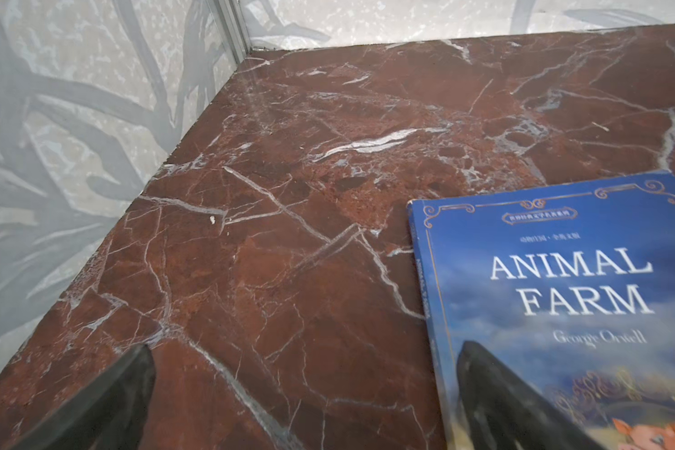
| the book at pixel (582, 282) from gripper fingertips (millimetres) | 163 |
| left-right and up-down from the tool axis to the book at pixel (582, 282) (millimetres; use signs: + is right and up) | [149, -29] |
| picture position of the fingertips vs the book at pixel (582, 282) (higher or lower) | lower |
